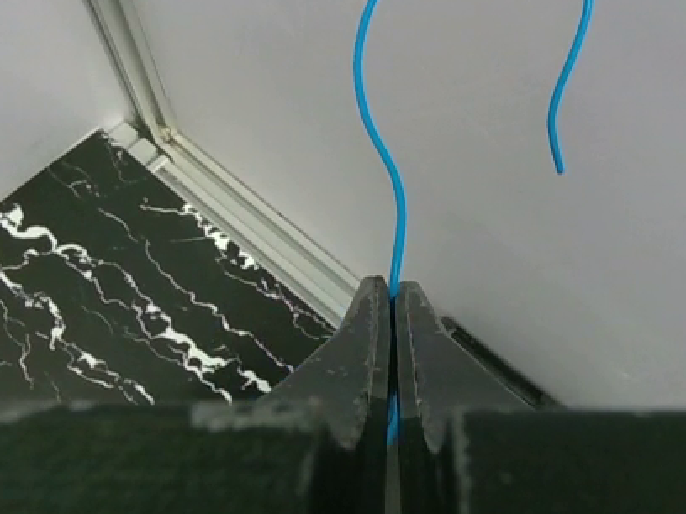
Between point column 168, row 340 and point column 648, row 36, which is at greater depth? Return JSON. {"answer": "point column 168, row 340"}
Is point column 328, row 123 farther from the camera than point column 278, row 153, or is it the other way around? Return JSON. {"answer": "point column 278, row 153"}
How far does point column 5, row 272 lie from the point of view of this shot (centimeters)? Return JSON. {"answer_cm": 62.1}
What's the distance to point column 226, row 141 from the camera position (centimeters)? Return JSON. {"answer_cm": 65.0}
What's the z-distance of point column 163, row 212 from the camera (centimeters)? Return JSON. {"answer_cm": 64.8}
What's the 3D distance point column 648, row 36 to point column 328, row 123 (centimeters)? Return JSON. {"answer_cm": 26.7}
